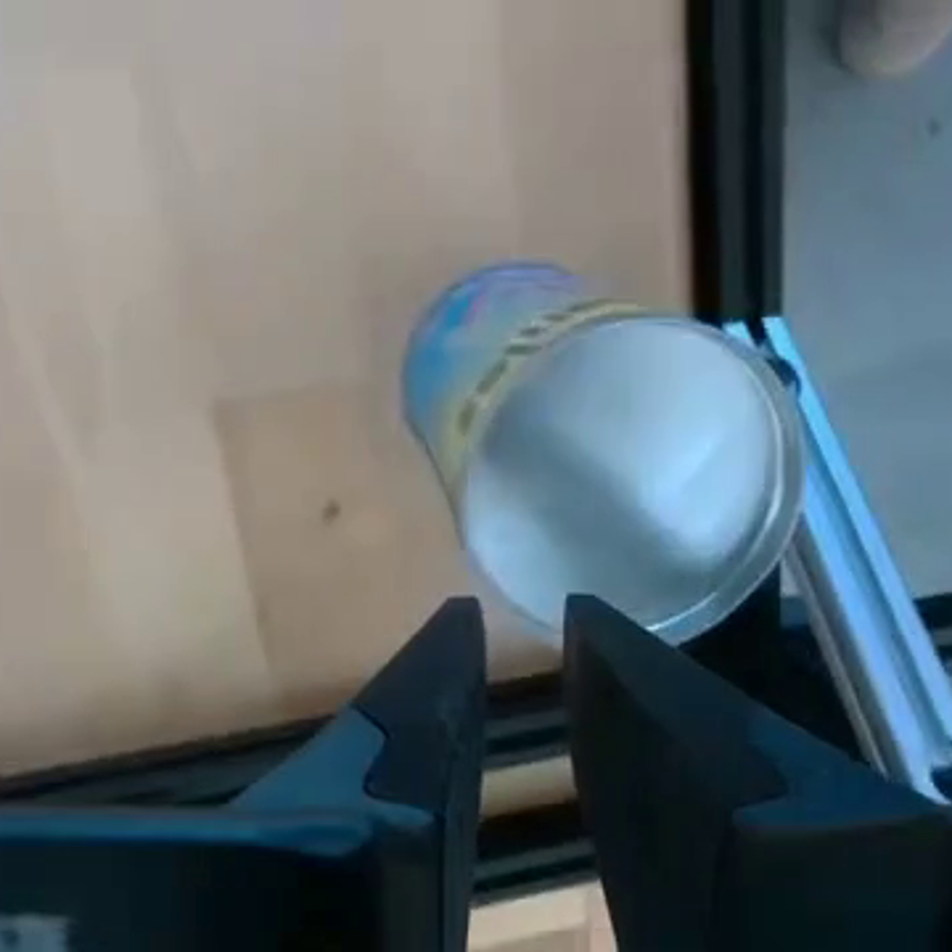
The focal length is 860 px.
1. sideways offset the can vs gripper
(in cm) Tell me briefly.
Maybe 2.2cm to the right.
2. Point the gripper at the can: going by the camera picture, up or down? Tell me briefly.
Move up in the image.
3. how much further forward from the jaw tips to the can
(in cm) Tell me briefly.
Something like 6.2cm.
